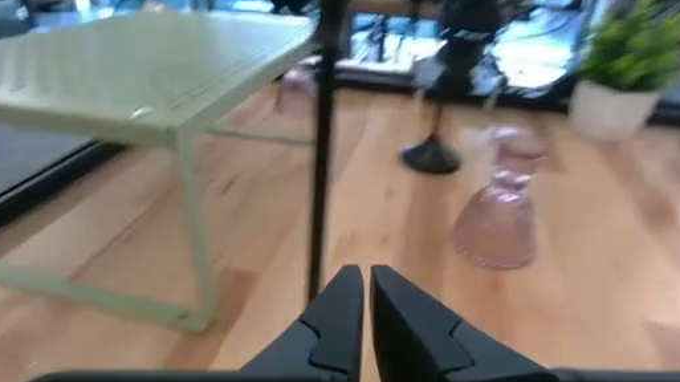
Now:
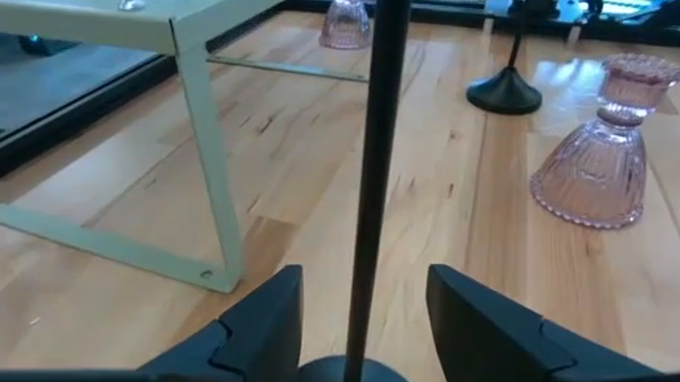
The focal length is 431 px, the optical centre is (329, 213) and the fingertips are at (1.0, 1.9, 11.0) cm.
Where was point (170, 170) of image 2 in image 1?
[144, 228]
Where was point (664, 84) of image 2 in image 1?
[535, 158]
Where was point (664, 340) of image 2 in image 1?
[549, 354]
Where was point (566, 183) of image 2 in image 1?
[475, 234]
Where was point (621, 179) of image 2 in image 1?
[515, 229]
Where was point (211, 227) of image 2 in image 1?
[184, 277]
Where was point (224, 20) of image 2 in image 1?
[207, 117]
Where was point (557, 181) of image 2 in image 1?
[468, 231]
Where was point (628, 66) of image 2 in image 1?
[514, 143]
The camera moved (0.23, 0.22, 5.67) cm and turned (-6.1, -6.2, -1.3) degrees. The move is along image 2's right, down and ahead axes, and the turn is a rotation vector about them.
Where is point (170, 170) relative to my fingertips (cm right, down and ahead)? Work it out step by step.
In image 1: (144, 228)
Lens distortion: small
With the camera's turn undone = (144, 228) rotated by (6.1, 6.2, 1.3) degrees = (197, 179)
Parallax in x = 197 - 170 = 27 px
Pixels from centre = 197 - 329 = -132 px
Depth = (focal length · move right - pixels from centre · move ahead) / parallax = (431 · 0.23 - (-132) · 5.67) / 27 = (99.13 - (-748.44)) / 27 = 847.57 / 27 = 31.4 cm
Right of the camera = (x - centre x) · depth / focal length = (170 - 329) · 31.4 / 431 = -11.6 cm
Down from the camera = (y - centre y) · depth / focal length = (170 - 213) · 31.4 / 431 = -3.1 cm
Offset = (right, down, depth) - fingertips = (-11.6, -3.1, 31.4) - (1.0, 1.9, 11.0) = (-12.6, -5.0, 20.4) cm
Would the fingertips close on that exact spot? no
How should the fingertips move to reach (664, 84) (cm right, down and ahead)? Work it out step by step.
In image 1: (535, 158)
Lens distortion: small
With the camera's turn undone = (535, 158) rotated by (6.1, 6.2, 1.3) degrees = (602, 111)
Parallax in x = 602 - 664 = -62 px
Pixels from centre = 602 - 329 = 273 px
Depth = (focal length · move right - pixels from centre · move ahead) / parallax = (431 · 0.23 - 273 · 5.67) / (-62) = (99.13 - 1547.91) / (-62) = -1448.78 / (-62) = 23.4 cm
Right of the camera ≈ 18.5 cm
Down from the camera ≈ -7.1 cm
Offset = (right, down, depth) - fingertips = (18.5, -7.1, 23.4) - (1.0, 1.9, 11.0) = (17.5, -9.0, 12.4) cm
Would the fingertips close on that exact spot? no
